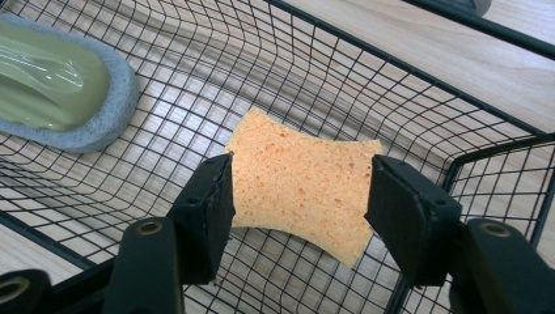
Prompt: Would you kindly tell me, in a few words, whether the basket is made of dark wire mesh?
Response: Yes, dark wire mesh.

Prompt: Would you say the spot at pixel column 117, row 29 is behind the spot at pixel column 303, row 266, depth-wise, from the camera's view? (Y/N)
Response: Y

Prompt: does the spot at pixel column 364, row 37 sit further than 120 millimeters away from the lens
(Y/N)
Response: Y

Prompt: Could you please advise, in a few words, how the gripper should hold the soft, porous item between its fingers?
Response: Gently, by its narrow middle.

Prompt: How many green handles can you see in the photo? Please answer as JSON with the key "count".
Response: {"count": 1}

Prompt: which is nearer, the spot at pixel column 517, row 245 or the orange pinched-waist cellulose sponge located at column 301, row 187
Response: the spot at pixel column 517, row 245

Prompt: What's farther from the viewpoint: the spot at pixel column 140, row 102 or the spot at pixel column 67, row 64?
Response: the spot at pixel column 140, row 102

